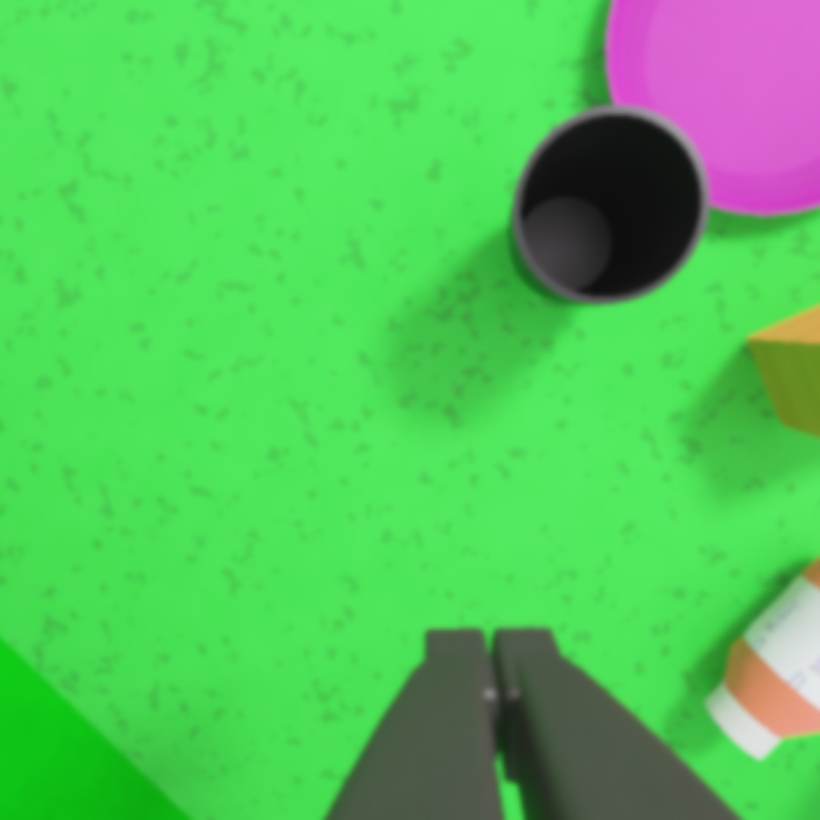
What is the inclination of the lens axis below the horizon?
79°.

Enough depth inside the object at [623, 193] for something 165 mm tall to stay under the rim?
No.

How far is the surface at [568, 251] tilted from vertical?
90°.

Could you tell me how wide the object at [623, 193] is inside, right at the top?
55 mm.

